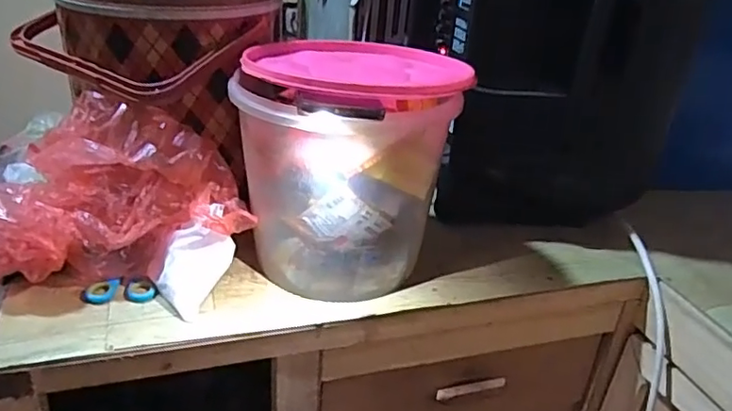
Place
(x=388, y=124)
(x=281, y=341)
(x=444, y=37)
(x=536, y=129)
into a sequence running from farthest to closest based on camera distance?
(x=444, y=37) > (x=536, y=129) > (x=281, y=341) > (x=388, y=124)

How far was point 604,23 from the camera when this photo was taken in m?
0.69

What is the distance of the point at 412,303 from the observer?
0.67 m

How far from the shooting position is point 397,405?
80.9cm

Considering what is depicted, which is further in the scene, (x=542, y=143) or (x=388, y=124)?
(x=542, y=143)

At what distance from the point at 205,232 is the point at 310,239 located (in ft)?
0.39

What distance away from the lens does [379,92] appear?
544mm

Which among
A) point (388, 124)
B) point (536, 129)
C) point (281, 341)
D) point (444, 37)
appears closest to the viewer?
point (388, 124)

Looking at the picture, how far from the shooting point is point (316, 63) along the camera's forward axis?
2.189 ft

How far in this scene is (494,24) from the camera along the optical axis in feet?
2.34

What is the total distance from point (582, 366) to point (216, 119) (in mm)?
625

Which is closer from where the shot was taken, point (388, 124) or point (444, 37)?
point (388, 124)

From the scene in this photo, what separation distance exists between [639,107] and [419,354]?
1.415 feet

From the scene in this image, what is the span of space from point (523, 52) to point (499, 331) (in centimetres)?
34.8

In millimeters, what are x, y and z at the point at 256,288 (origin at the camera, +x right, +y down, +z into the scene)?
(-130, 99, 681)

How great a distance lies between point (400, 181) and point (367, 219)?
5.3 centimetres

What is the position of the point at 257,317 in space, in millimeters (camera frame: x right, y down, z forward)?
(-119, 123, 634)

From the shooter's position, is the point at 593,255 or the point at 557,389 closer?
the point at 593,255

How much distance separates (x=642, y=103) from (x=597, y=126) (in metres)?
0.07

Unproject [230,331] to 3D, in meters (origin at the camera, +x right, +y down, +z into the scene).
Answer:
(-0.145, 0.135, 0.617)

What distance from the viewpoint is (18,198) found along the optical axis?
1.965 ft

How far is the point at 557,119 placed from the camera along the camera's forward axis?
75.5 cm

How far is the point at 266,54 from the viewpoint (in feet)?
2.18
